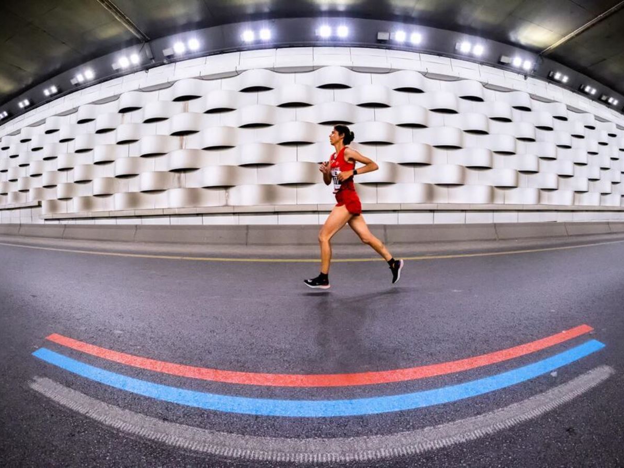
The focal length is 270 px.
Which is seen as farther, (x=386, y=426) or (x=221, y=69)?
(x=221, y=69)

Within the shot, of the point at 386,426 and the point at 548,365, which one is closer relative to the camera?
the point at 386,426

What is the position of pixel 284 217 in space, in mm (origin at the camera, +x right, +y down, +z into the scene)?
(-744, -439, 7338)

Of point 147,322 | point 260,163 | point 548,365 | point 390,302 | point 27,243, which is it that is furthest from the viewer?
point 27,243

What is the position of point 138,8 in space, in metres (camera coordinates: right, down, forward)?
(-4.40, -5.71, 6.93)

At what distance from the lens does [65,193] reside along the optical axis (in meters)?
9.74

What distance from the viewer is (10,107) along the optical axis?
38.8ft

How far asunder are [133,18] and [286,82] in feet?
14.1

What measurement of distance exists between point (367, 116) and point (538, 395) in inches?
293

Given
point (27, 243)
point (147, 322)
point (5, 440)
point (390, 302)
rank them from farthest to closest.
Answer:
point (27, 243)
point (390, 302)
point (147, 322)
point (5, 440)

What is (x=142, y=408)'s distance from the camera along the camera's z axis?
4.16 feet

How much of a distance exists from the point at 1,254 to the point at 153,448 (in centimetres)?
876

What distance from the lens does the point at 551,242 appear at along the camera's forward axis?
7.98m

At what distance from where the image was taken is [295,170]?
7.23 meters

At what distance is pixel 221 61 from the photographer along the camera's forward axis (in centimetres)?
789

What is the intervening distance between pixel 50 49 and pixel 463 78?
12840 mm

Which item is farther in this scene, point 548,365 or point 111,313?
point 111,313

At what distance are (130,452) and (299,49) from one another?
902cm

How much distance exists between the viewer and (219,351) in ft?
5.94

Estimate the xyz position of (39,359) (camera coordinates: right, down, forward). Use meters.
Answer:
(-1.71, 0.79, 1.73)

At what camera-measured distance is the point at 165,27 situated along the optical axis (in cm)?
755

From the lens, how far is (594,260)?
501 cm

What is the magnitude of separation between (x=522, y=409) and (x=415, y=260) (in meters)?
3.86
